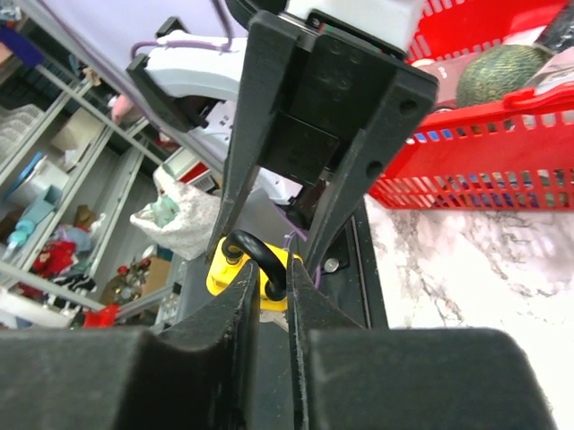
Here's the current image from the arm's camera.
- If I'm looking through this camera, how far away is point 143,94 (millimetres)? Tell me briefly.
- In camera coordinates, point 143,94 has a depth of 462 millimetres.
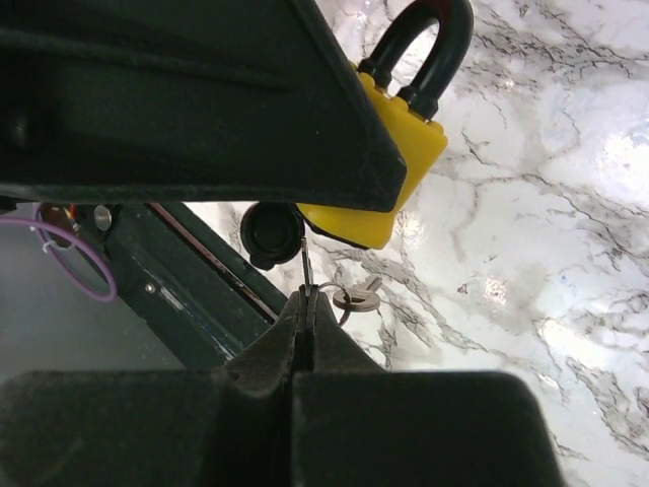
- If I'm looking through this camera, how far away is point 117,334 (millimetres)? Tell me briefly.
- In camera coordinates, point 117,334 has a depth of 496 millimetres.
